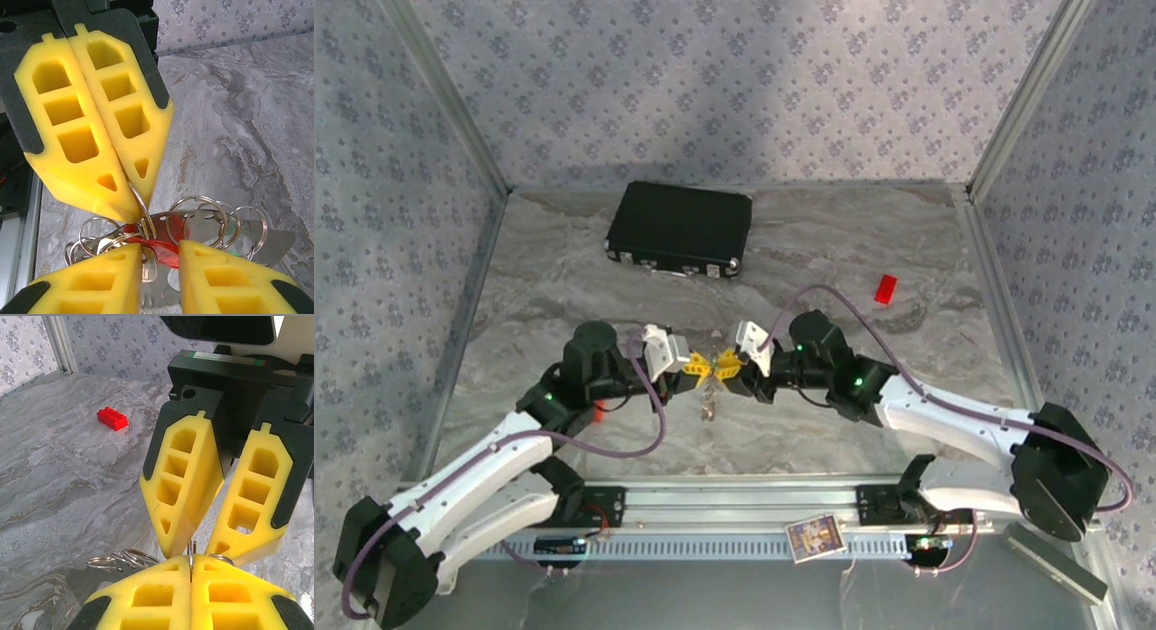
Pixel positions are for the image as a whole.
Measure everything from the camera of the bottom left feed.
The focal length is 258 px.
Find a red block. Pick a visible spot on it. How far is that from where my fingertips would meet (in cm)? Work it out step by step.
Where the fingertips would meet: pixel (189, 570), depth ~ 9.3 cm
Red block: pixel (112, 418), depth ~ 51.5 cm
Forward = object depth - fingertip depth = 51.5 - 9.3 = 42.2 cm
Right of the fingertips ~ -14.8 cm
Down from the fingertips ~ -14.5 cm
Distance = sqrt(forward**2 + right**2 + down**2) = sqrt(42.2**2 + (-14.8)**2 + (-14.5)**2) = 47.0 cm
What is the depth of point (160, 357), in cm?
72.5
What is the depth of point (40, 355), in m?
0.735
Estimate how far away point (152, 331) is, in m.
0.684
